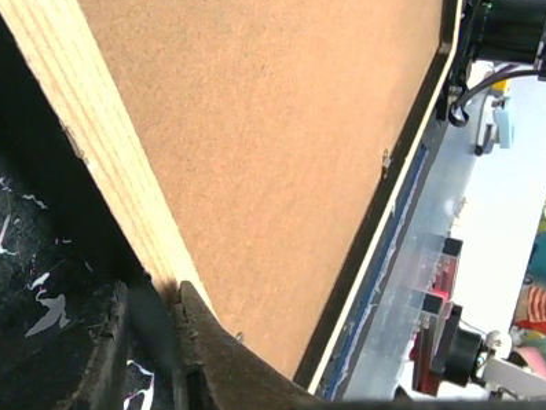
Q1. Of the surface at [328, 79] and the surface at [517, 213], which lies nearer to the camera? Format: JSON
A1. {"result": "surface at [328, 79]"}

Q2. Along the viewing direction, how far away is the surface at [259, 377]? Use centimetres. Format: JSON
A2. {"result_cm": 8.5}

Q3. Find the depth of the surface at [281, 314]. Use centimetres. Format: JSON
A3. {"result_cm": 27.2}

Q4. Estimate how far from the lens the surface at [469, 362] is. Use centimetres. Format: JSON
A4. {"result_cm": 124.4}

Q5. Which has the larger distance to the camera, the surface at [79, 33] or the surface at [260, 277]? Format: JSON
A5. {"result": "surface at [260, 277]"}

